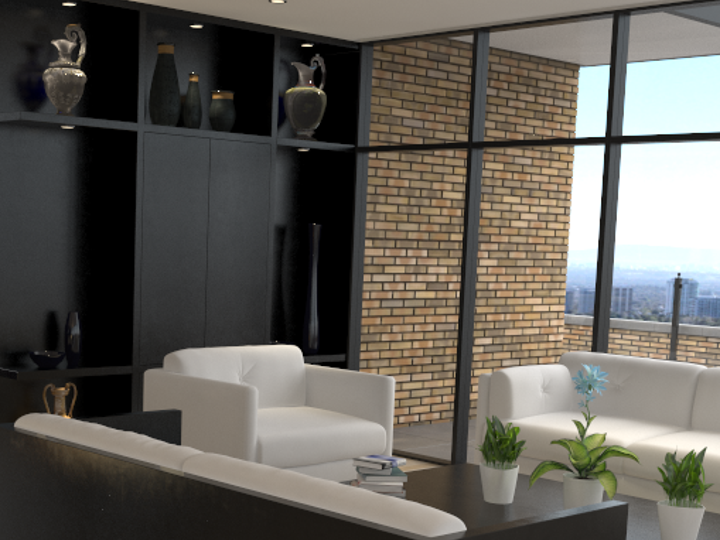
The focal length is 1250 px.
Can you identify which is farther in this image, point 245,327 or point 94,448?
point 245,327

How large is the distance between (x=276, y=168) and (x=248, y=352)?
237cm

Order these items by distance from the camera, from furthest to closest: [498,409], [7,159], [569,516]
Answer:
[7,159] → [498,409] → [569,516]

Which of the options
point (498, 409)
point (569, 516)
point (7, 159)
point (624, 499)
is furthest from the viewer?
point (7, 159)

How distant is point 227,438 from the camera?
5734 millimetres

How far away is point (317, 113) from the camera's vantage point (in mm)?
8371

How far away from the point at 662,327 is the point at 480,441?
1228mm

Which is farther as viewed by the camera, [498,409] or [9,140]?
[9,140]

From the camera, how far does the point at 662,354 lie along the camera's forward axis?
22.9ft

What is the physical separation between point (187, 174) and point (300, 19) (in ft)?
3.82

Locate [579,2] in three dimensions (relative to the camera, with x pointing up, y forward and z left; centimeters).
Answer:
(143, 699, -117)

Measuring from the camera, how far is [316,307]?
855cm

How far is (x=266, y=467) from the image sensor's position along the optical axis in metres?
3.42

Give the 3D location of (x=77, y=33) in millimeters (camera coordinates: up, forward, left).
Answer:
(1383, 7370, 1660)

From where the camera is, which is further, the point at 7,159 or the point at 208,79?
the point at 208,79

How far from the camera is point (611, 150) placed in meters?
7.21

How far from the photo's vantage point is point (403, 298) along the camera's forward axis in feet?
27.3

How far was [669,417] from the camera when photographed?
6.52 meters

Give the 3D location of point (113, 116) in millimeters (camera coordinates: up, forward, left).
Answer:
(909, 7448, 1465)

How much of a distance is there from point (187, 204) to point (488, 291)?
193cm

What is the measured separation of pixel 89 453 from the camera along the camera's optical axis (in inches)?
150

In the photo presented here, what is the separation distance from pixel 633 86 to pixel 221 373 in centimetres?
283

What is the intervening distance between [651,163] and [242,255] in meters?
2.52
